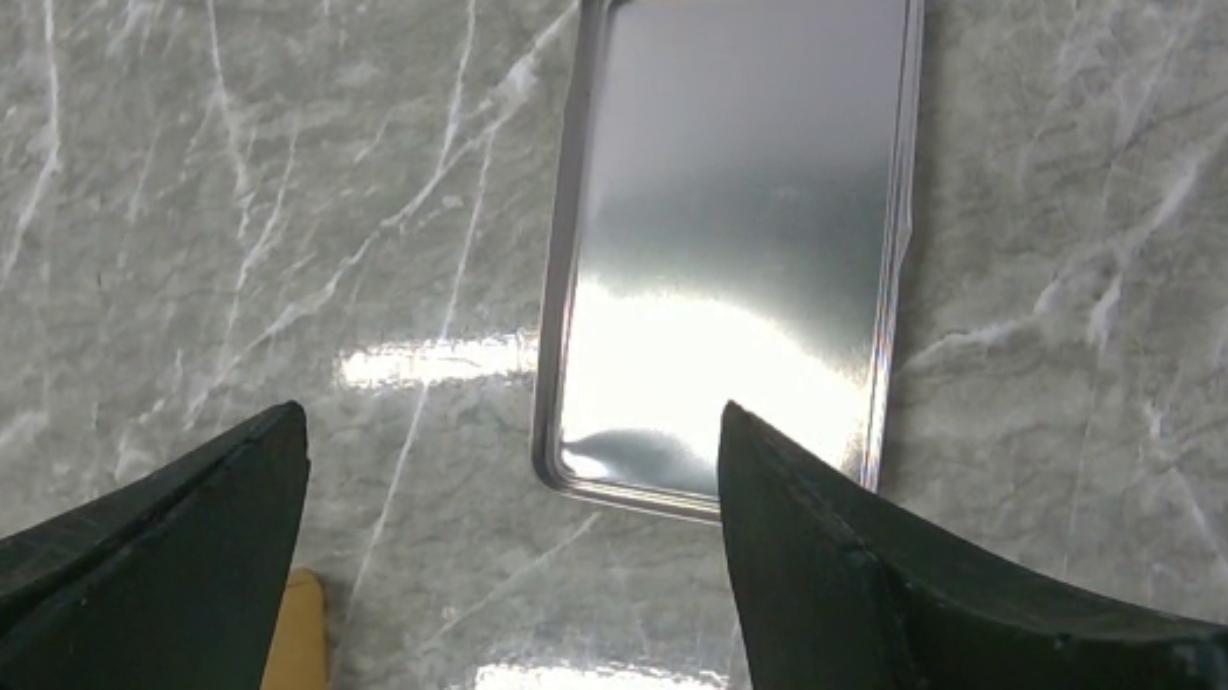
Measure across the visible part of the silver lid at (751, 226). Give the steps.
True size: about 12.4 cm
Edge pixels: (556, 204), (906, 245)
Size in pixels = sqrt((906 - 556)^2 + (245 - 204)^2) = 352 px
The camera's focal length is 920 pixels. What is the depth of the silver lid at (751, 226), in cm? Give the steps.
Distance from the camera = focal length * true size / size in pixels = 920 * 12.4 / 352 = 32.4 cm
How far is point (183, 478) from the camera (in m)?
0.106
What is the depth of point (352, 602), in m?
0.369
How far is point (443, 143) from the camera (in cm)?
37.1
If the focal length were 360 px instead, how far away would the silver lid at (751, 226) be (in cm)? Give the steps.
Distance from the camera = focal length * true size / size in pixels = 360 * 12.4 / 352 = 12.7 cm
